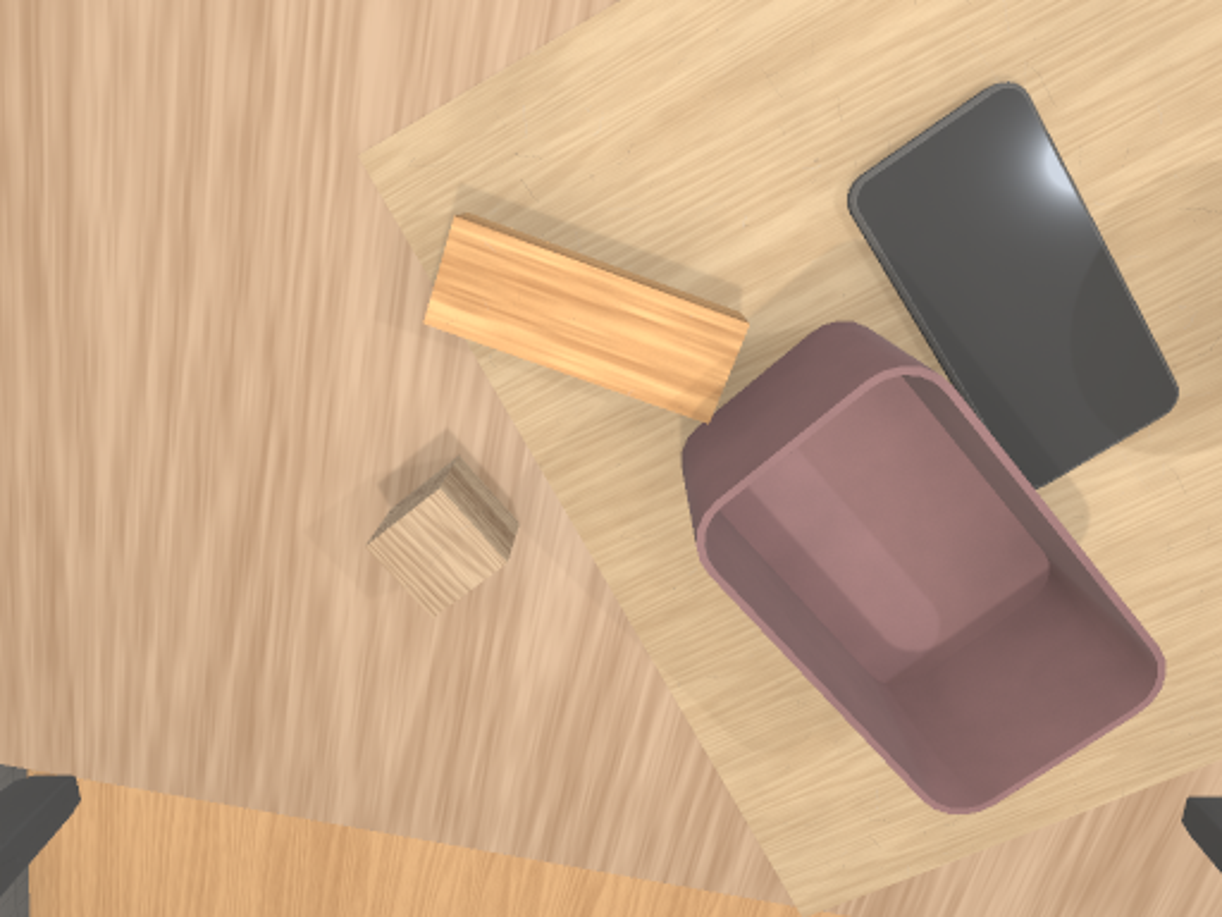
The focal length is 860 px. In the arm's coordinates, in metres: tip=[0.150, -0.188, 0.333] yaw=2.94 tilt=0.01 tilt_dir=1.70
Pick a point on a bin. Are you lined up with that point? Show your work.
Bin: pixel (912, 569)
Spot straight below the gripper: (626, 341)
Error right in the picture ~ 0.121 m
Error up in the picture ~ -0.099 m
Picture right, in the arm's axes = (cos(yaw), sin(yaw)) = (cos(2.94), sin(2.94)) = (-0.980, 0.200)
Picture up, in the arm's axes = (-sin(yaw), cos(yaw)) = (-0.200, -0.980)
Move = error right * picture right + error up * picture up = 0.121 * (-0.980, 0.200) + (-0.099) * (-0.200, -0.980) = (-0.099, 0.121) m
Target = tip + move = (0.150, -0.188) + (-0.099, 0.121) = (0.051, -0.067) m
Distance to move = sqrt((-0.099)**2 + 0.121**2) = 0.156 m
Lined up (within 0.02 m)? 0.156 >= 0.02, so no
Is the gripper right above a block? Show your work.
Block: pixel (583, 318)
Spot straight below the gripper: (626, 341)
Error right in the picture ~ -0.015 m
Error up in the picture ~ 0.008 m
Picture right, in the arm's axes = (cos(yaw), sin(yaw)) = (cos(2.94), sin(2.94)) = (-0.980, 0.200)
Picture up, in the arm's axes = (-sin(yaw), cos(yaw)) = (-0.200, -0.980)
Move = error right * picture right + error up * picture up = -0.015 * (-0.980, 0.200) + 0.008 * (-0.200, -0.980) = (0.013, -0.011) m
Target = tip + move = (0.150, -0.188) + (0.013, -0.011) = (0.163, -0.199) m
Distance to move = sqrt(0.013**2 + (-0.011)**2) = 0.017 m
Lined up (within 0.02 m)? 0.017 < 0.02, so yes
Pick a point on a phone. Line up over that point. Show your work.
Phone: pixel (1013, 285)
Spot straight below the gripper: (626, 341)
Error right in the picture ~ 0.142 m
Error up in the picture ~ 0.019 m
Picture right, in the arm's axes = (cos(yaw), sin(yaw)) = (cos(2.94), sin(2.94)) = (-0.980, 0.200)
Picture up, in the arm's axes = (-sin(yaw), cos(yaw)) = (-0.200, -0.980)
Move = error right * picture right + error up * picture up = 0.142 * (-0.980, 0.200) + 0.019 * (-0.200, -0.980) = (-0.143, 0.010) m
Target = tip + move = (0.150, -0.188) + (-0.143, 0.010) = (0.007, -0.178) m
Distance to move = sqrt((-0.143)**2 + 0.010**2) = 0.143 m
Lined up to begin with (within 0.02 m)? 0.143 >= 0.02, so no
